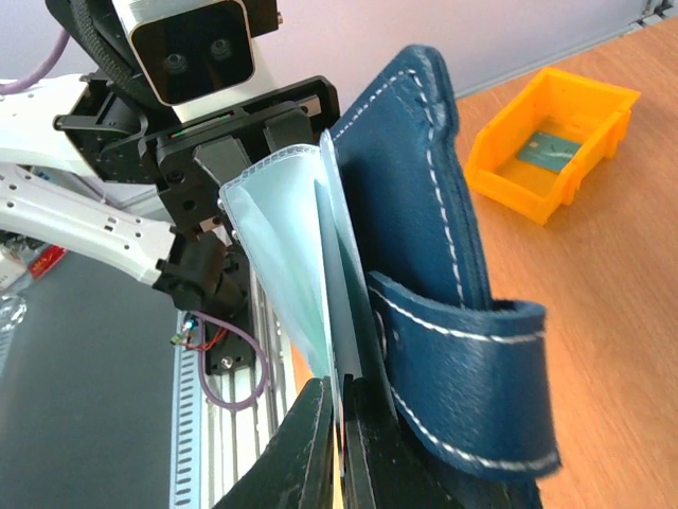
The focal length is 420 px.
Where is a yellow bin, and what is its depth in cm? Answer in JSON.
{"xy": [566, 122], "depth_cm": 56.6}
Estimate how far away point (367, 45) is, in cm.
64.6
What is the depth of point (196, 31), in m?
0.152
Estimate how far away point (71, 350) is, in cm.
65.5
